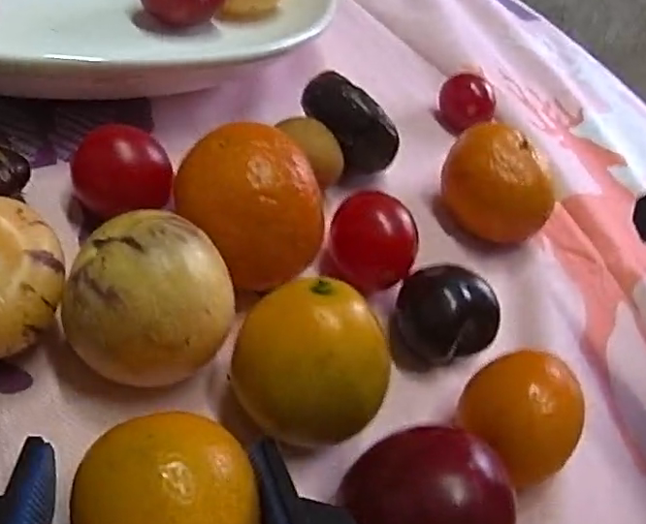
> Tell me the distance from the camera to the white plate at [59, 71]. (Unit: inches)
6.2
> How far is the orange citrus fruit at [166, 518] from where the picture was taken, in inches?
3.5
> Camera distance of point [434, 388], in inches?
6.7
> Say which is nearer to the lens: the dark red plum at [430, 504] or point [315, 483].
dark red plum at [430, 504]
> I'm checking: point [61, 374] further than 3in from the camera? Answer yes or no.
Yes
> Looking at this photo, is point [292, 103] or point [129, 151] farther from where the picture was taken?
point [292, 103]
